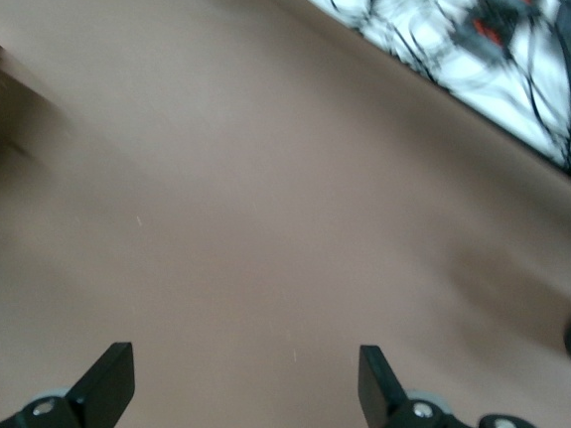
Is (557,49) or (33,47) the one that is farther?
(33,47)

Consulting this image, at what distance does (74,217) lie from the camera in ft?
2.06

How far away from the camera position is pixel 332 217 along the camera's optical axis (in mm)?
631

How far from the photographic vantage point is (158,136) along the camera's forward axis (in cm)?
63.1

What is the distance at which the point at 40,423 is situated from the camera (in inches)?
3.85

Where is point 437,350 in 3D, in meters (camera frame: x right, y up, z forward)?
(0.247, -0.222, 0.629)

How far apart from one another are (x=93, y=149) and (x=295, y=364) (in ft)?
1.60

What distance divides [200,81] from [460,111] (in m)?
0.43

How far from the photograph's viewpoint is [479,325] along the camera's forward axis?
630mm

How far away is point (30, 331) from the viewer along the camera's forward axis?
0.62m

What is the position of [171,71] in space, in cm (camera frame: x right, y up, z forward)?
(-19.0, 23.7, 63.3)

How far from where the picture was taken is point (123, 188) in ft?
2.06

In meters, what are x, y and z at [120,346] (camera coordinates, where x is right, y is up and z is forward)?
(-0.062, -0.050, 0.143)

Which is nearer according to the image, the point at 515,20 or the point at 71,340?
the point at 515,20

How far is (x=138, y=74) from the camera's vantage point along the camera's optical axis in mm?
632

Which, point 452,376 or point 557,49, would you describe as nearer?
point 557,49

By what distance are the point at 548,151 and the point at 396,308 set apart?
1.128 ft

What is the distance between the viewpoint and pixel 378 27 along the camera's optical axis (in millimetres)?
609

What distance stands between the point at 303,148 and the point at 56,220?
1.405 feet

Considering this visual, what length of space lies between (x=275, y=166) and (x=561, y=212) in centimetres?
47.4

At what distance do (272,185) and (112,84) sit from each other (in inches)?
12.45
